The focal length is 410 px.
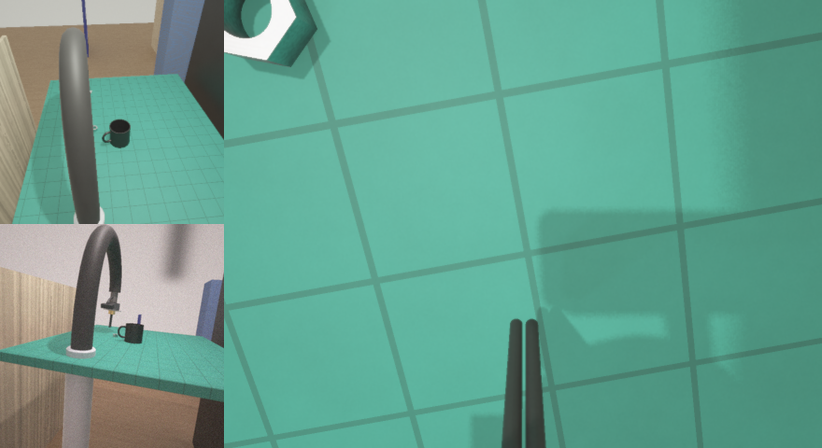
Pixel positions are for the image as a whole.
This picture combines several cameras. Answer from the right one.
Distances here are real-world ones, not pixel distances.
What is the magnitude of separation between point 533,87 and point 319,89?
6.9 cm

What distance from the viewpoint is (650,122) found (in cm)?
13.6

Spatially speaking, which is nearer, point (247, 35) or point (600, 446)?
point (247, 35)

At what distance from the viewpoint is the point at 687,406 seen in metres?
0.161

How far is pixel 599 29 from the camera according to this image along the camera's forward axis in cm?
12.9

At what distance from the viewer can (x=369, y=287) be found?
0.477ft

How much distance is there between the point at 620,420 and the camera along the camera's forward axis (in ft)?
0.528

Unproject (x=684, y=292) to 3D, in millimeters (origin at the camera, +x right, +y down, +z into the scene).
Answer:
(60, 25, 150)

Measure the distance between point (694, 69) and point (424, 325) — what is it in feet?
0.422

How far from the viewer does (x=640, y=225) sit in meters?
0.144

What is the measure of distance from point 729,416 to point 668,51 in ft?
0.463

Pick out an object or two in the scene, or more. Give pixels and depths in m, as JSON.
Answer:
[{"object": "nut", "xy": [277, 37], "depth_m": 0.114}]

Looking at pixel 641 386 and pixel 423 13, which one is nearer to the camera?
pixel 423 13

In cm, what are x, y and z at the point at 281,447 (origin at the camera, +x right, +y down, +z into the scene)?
(-9.4, 8.7, 15.8)

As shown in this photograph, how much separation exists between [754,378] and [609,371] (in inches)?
2.27

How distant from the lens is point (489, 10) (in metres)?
0.127

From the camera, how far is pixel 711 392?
0.524ft
